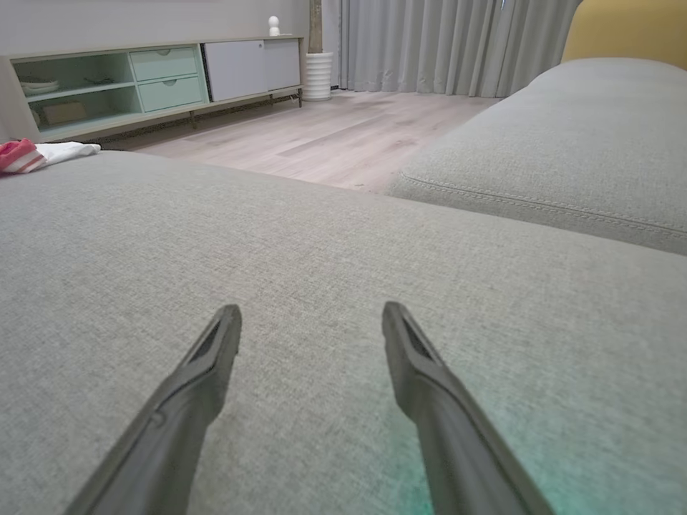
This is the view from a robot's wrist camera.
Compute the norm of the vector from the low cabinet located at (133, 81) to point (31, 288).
About 209.9 cm.
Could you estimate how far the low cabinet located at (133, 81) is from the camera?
About 178.2 cm.
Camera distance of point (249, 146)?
About 191.7 cm.
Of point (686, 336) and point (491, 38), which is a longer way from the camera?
Point (491, 38).
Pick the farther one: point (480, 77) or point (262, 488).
Point (480, 77).
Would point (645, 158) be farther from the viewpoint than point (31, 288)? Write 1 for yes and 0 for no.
1
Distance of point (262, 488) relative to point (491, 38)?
About 370.2 cm.
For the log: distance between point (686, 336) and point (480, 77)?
About 361.5 cm.
